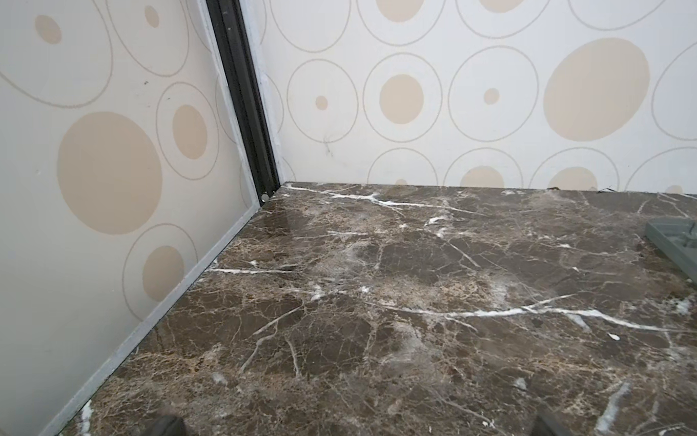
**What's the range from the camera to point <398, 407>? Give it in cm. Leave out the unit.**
21.4

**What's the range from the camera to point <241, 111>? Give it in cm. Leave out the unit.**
49.3

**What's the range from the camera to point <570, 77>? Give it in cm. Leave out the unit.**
39.9

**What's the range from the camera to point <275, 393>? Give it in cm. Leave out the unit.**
23.3

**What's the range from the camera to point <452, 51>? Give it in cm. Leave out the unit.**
42.0

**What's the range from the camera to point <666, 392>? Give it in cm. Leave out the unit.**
20.2

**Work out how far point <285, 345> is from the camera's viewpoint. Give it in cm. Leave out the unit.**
26.6

